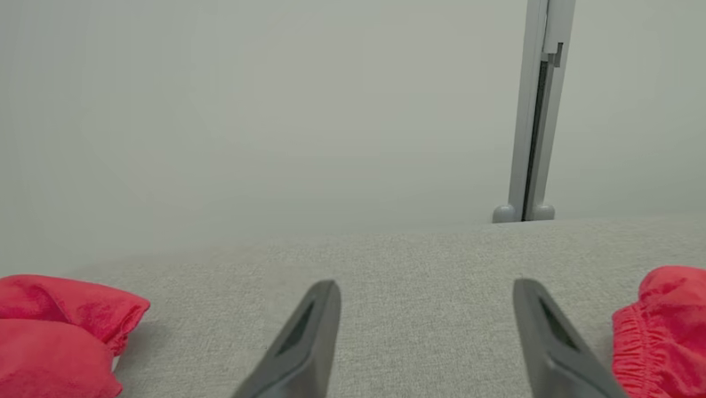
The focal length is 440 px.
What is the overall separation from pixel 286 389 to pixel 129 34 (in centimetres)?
71.5

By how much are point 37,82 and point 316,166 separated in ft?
1.303

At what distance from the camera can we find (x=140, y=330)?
32.8 cm

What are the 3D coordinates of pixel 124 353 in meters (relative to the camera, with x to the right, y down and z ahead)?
(-0.151, 0.103, 0.308)

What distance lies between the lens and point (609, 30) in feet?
2.063

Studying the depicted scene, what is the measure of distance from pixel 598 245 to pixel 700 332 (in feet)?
0.668

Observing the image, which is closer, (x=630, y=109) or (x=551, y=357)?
(x=551, y=357)

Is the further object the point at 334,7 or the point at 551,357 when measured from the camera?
the point at 334,7

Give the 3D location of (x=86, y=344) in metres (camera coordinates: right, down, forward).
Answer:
(-0.141, 0.078, 0.251)

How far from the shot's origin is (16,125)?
29.05 inches

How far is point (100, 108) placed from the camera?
0.723 meters

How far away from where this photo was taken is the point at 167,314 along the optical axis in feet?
1.127

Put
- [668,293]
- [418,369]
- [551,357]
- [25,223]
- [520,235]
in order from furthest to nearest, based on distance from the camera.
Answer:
1. [25,223]
2. [520,235]
3. [418,369]
4. [668,293]
5. [551,357]

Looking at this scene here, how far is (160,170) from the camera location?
759 millimetres

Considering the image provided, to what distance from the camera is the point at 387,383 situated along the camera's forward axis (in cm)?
24.3

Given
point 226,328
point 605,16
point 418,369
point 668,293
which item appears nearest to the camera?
point 668,293

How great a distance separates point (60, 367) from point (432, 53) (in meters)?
0.586

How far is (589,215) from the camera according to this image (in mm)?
737

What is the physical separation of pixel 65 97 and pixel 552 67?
0.717 m

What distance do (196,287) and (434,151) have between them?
1.506 ft

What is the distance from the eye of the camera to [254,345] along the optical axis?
29.2cm

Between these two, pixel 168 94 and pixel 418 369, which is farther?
pixel 168 94

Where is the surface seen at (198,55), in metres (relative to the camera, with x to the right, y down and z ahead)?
(-0.209, -0.196, 0.687)
